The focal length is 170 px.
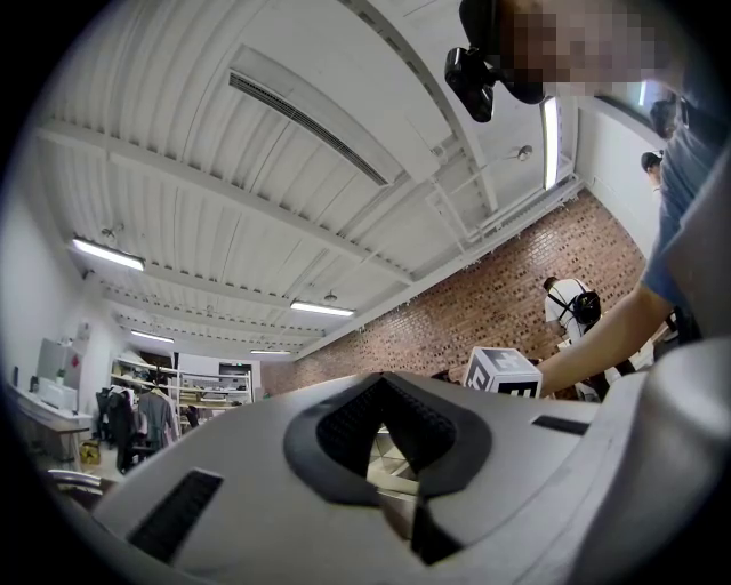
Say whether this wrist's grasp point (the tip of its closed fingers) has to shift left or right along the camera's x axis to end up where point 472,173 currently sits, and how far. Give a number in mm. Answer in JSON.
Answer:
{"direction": "right", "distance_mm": 1141}

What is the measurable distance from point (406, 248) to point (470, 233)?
94.3cm

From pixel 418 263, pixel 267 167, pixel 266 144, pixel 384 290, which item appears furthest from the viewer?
pixel 384 290

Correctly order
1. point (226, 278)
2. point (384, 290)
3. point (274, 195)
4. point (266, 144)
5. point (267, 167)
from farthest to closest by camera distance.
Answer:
point (384, 290) → point (226, 278) → point (274, 195) → point (267, 167) → point (266, 144)

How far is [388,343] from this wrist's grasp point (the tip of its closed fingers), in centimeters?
314.9

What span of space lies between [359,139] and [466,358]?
2.815 meters

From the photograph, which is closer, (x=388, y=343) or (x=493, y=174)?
(x=493, y=174)

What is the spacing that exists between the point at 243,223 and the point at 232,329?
2.629 meters

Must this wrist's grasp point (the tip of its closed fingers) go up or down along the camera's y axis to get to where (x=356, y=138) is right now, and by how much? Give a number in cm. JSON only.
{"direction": "up", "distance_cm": 107.2}

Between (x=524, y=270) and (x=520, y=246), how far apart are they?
372 mm

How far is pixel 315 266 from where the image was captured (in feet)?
7.807

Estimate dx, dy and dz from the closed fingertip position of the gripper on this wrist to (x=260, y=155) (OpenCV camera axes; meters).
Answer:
(-0.919, -1.171, 0.958)

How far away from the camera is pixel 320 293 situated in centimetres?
298.2

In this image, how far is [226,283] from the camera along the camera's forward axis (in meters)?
2.224

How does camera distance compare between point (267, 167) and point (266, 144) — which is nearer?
point (266, 144)

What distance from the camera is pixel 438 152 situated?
1205 mm

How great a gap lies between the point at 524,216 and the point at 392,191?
205.0 centimetres

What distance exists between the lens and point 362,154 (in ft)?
3.386

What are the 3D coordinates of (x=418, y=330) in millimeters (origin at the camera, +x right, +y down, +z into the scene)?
(806, 683, 2822)

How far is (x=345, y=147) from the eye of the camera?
39.49 inches

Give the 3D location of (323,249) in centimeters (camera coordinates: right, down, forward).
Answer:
(-61.5, -53.5, 217.4)

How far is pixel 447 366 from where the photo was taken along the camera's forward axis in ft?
7.871

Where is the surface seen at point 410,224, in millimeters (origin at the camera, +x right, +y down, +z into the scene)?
(515, -861, 2135)

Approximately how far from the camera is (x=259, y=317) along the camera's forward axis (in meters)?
3.206

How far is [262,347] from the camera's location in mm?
4005

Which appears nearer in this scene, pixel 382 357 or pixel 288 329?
pixel 382 357

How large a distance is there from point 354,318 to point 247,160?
3235 mm
